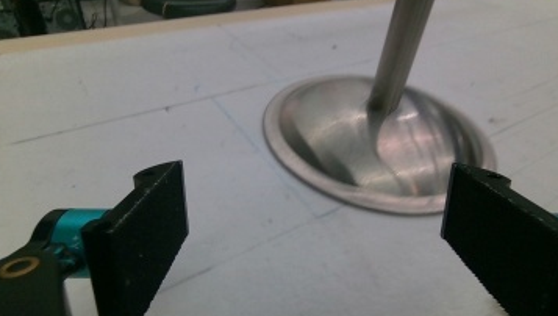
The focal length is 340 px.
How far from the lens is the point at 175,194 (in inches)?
3.81

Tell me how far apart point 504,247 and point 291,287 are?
0.274 ft

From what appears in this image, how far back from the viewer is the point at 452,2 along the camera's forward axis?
1.651ft

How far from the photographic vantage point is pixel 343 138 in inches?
8.40

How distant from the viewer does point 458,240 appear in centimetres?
9.4

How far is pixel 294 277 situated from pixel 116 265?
89 millimetres

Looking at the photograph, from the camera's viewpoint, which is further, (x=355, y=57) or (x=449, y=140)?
(x=355, y=57)

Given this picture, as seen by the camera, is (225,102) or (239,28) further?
(239,28)

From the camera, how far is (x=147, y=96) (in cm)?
24.1

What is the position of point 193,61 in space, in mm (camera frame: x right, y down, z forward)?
(-72, -81, 287)

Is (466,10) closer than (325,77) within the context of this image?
No

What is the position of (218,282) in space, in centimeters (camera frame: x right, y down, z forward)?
(-2.5, 5.1, 13.8)

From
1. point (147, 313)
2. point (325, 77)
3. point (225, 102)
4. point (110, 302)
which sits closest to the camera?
point (110, 302)

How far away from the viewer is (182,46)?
0.31m

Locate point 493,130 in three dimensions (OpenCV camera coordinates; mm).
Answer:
(153, -19, 239)

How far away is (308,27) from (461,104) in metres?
0.18

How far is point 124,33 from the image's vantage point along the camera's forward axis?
0.35 m

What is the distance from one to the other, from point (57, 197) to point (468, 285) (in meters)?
0.19

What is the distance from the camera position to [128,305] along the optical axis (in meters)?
0.07

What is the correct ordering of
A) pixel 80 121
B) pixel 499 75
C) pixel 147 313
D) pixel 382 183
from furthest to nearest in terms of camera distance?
pixel 499 75
pixel 80 121
pixel 382 183
pixel 147 313

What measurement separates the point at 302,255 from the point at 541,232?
0.321 ft

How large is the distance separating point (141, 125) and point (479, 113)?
0.24 metres

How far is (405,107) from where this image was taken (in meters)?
0.24
